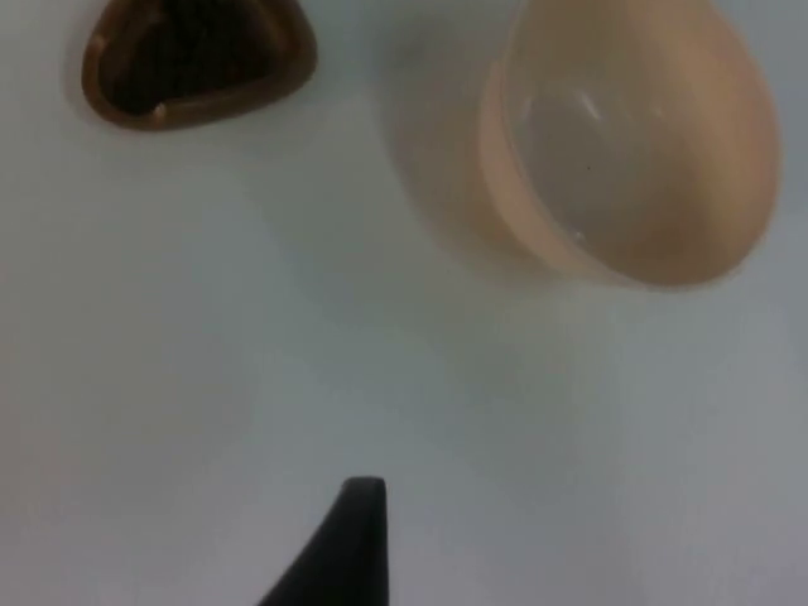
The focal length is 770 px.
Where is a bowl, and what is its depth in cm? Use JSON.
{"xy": [631, 140], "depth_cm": 39.3}
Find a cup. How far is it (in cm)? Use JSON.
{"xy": [191, 57], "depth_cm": 31.3}
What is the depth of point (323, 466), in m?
0.321
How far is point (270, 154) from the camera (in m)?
0.337
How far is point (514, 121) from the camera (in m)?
0.377
